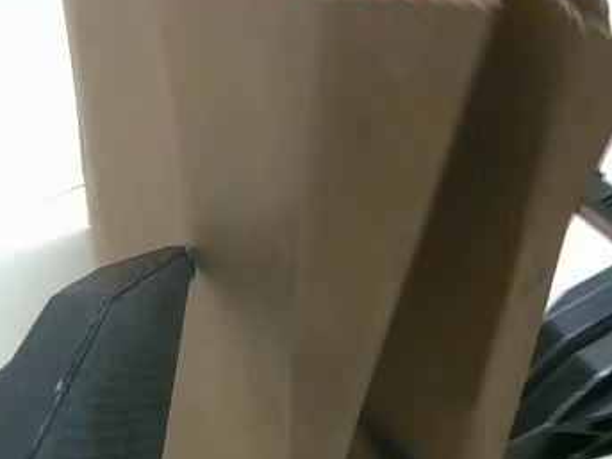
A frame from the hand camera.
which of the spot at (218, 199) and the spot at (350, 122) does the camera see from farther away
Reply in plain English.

Comparing how far the spot at (218, 199) and the spot at (350, 122) are from the camera, the farther is the spot at (218, 199).

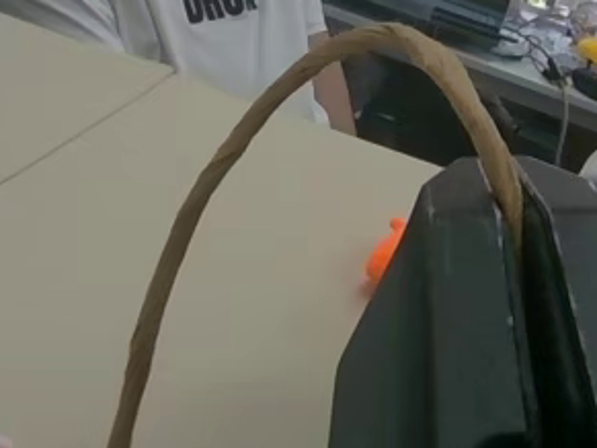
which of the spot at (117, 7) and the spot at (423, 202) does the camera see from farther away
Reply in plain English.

Comparing how far the spot at (117, 7) and the spot at (423, 202) are from the camera, the farther is the spot at (117, 7).

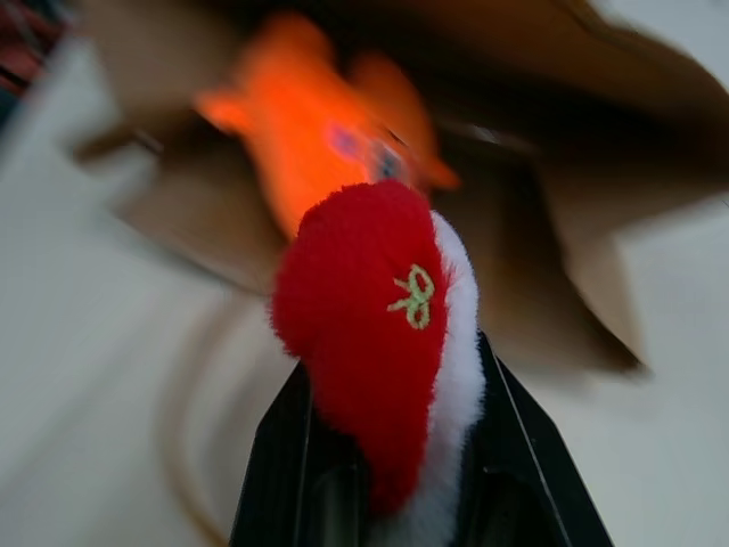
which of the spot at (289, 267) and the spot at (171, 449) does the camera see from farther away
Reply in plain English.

Comparing how far the spot at (289, 267) and the spot at (171, 449) are from the camera, the farther is the spot at (171, 449).

